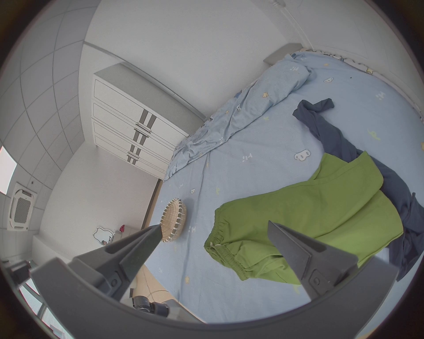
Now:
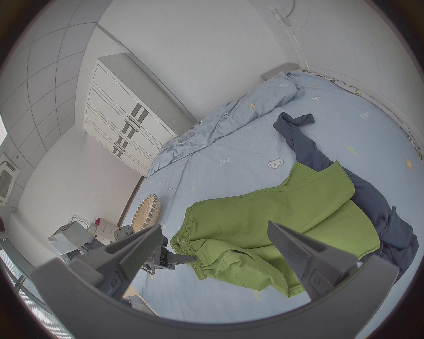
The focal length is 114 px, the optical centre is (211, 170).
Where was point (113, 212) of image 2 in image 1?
[136, 217]
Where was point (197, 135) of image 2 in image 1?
[212, 133]
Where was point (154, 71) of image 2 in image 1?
[153, 75]
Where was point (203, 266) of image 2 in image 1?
[243, 268]
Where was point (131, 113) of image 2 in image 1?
[139, 120]
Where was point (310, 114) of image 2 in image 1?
[329, 99]
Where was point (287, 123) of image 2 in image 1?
[308, 111]
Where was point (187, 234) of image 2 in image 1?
[220, 236]
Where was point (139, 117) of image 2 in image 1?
[147, 123]
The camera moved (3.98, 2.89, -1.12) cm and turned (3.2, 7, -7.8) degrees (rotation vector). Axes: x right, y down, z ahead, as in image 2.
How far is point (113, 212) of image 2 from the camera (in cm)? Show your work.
In image 1: (136, 217)
Lens distortion: too large to triangulate
Depth ≈ 232.2 cm
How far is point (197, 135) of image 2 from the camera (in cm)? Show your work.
In image 1: (212, 133)
Lens distortion: small
With the camera's turn undone = (212, 133) rotated by (-3.2, -7, 7.8) degrees = (203, 139)
Shift in x = 203 - 197 = 6 px, too small to triangulate
Depth ≈ 77.8 cm
